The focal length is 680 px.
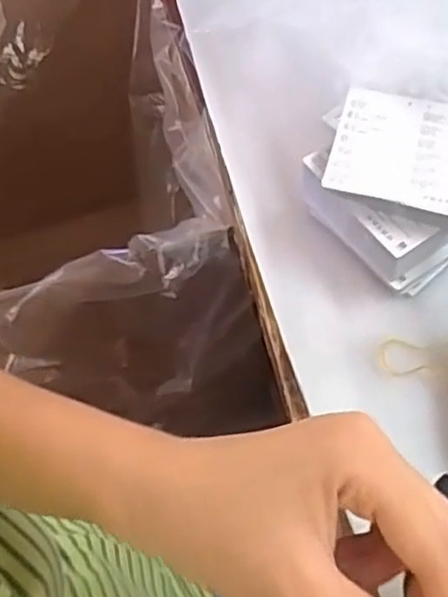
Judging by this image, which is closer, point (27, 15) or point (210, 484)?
point (210, 484)

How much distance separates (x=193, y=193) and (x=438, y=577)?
625mm

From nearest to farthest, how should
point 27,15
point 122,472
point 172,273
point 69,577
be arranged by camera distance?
point 122,472, point 69,577, point 172,273, point 27,15

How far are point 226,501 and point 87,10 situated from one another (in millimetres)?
891

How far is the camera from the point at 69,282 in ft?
2.226

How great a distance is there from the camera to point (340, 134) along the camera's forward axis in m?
0.443

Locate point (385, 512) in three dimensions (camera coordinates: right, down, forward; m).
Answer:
(0.051, 0.067, 0.219)

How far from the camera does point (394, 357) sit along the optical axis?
1.421 ft

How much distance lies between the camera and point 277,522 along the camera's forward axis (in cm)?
22.5

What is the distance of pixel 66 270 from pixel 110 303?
7.3cm

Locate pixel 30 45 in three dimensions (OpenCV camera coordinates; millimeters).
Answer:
(-283, -370, 975)

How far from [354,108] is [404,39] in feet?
0.238

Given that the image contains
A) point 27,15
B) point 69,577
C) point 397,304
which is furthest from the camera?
point 27,15

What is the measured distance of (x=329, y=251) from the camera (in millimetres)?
486

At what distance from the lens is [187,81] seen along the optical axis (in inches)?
32.07

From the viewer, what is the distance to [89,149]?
3.330ft

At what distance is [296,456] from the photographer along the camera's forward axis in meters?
0.233

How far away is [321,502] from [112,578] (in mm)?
184

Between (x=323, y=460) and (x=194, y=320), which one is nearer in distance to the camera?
(x=323, y=460)

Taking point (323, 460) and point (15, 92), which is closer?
point (323, 460)

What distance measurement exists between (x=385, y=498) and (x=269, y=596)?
0.153ft

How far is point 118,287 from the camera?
0.686m

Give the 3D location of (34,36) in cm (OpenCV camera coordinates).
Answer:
(-27.6, -38.1, 96.5)
